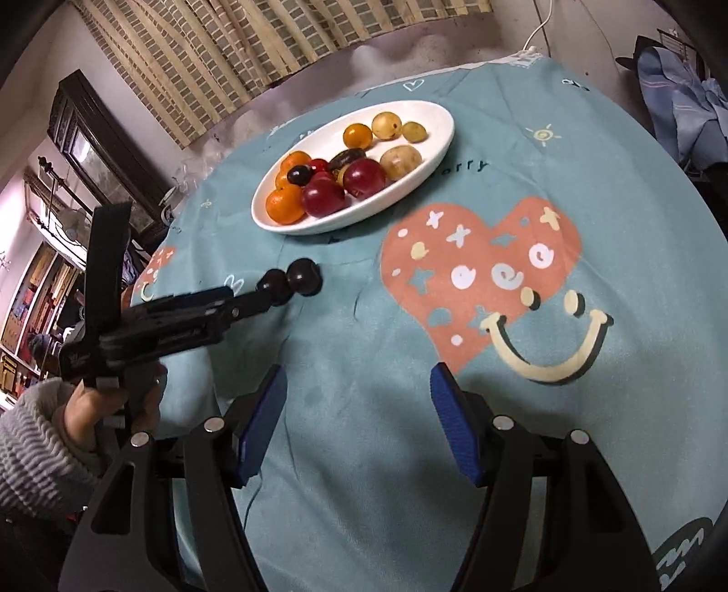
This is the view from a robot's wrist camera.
From the viewpoint of this photo, the white oval plate seen at (x=437, y=150) is 20.7 centimeters away.
As for point (x=351, y=420) and point (x=198, y=263), the farther away is point (x=198, y=263).
From the look of it, point (x=297, y=126) is 50.9 centimeters from the camera.
Point (x=198, y=263) lies at a distance from point (x=351, y=420) of about 34.0 centimeters.
From the look of it, point (x=463, y=196) is 21.1 centimeters from the camera.
The distance between the lens and point (x=443, y=354) is 15.6 centimeters.
Weighing point (x=263, y=119) against point (x=563, y=204) for camera distance, the nearer is point (x=563, y=204).
